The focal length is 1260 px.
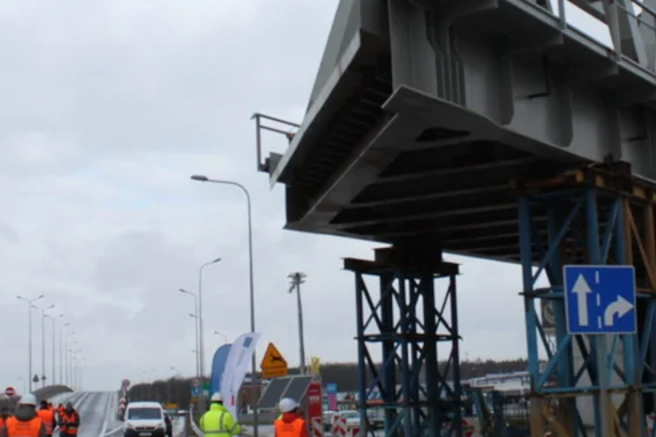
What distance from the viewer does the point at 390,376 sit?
76.5 feet

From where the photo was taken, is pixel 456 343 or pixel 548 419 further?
pixel 456 343

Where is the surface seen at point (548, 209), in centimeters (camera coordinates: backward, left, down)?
(-1738, -307, -12)

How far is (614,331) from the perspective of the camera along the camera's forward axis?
1194cm

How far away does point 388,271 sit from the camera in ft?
76.2

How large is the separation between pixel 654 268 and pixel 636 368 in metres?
1.45

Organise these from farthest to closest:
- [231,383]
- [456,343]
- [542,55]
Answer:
[231,383], [456,343], [542,55]

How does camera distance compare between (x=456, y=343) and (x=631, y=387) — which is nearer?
(x=631, y=387)

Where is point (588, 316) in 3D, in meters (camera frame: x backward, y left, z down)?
(-11.86, -2.46, 0.93)

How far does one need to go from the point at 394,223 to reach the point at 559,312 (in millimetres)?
5748

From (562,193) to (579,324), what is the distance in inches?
215

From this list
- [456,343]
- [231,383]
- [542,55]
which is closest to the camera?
[542,55]

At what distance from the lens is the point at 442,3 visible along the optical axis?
13.8 m

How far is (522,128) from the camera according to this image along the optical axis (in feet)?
49.7

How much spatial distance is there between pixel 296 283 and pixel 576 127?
50.8m

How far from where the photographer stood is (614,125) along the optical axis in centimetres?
1734

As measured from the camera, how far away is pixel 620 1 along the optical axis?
16640 millimetres

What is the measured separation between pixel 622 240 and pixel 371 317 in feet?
24.6

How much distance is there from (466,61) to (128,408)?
3318 cm

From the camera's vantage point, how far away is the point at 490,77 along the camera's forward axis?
48.5 ft

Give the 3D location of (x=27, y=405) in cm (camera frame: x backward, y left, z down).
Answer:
(-1444, 334, 207)

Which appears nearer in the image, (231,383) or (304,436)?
(304,436)

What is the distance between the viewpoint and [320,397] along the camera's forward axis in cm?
4118
